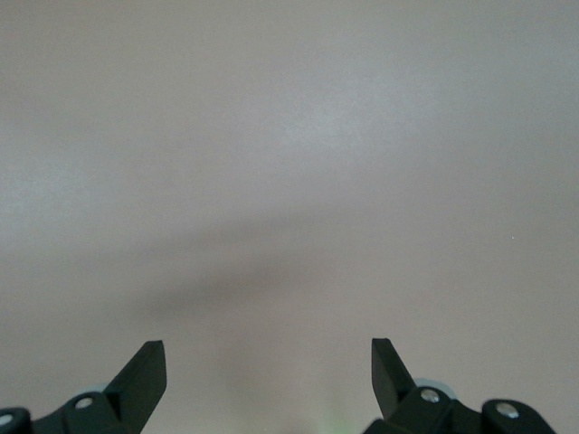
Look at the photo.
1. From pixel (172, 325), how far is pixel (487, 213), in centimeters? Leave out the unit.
62
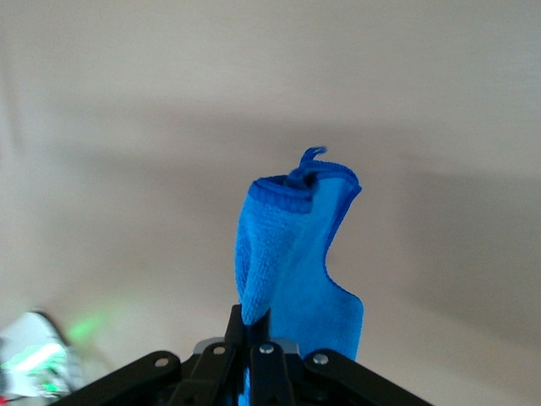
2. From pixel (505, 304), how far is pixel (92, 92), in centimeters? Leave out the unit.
62
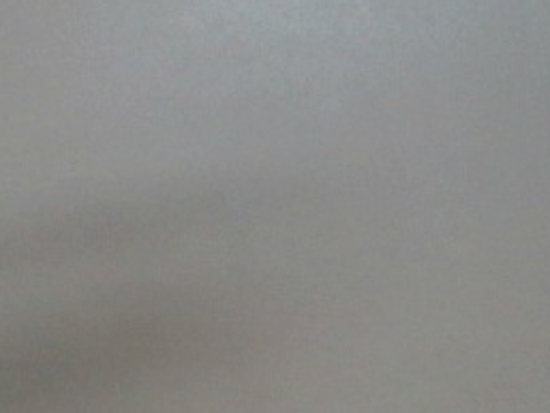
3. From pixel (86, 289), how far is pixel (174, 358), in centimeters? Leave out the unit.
9
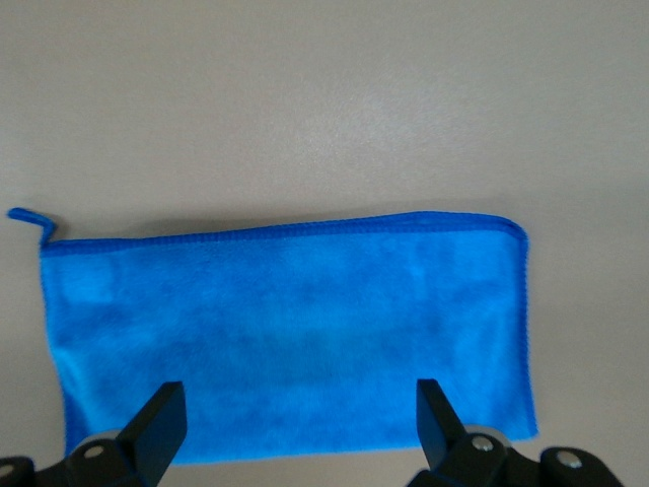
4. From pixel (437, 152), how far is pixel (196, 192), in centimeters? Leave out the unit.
14
